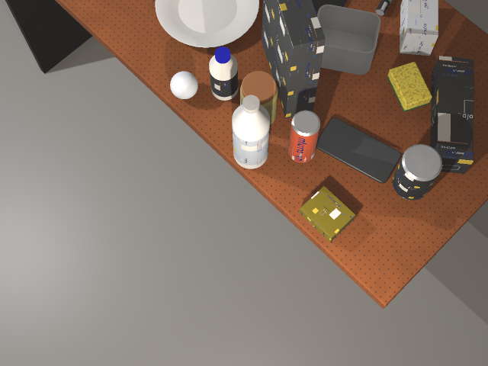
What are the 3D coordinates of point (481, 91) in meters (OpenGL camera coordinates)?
(0.491, 0.189, -1.555)

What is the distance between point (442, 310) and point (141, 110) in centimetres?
108.2

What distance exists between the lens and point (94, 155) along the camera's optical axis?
229.5cm

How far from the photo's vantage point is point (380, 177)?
1.48 metres

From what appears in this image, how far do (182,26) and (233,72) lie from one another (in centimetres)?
21.9

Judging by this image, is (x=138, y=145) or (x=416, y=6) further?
(x=138, y=145)

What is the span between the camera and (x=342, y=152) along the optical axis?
58.99 inches

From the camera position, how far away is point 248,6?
63.70 inches

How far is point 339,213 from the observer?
4.695ft

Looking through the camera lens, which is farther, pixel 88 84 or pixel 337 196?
pixel 88 84

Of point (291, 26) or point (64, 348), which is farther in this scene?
point (64, 348)

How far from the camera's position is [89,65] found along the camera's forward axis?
241.1cm

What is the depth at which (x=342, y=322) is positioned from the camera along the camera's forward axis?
2105 millimetres

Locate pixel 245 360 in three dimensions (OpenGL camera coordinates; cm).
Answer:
(0.3, -48.8, -206.9)

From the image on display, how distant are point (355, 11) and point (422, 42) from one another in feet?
0.50

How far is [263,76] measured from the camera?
1.43 m

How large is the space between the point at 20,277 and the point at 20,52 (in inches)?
29.47
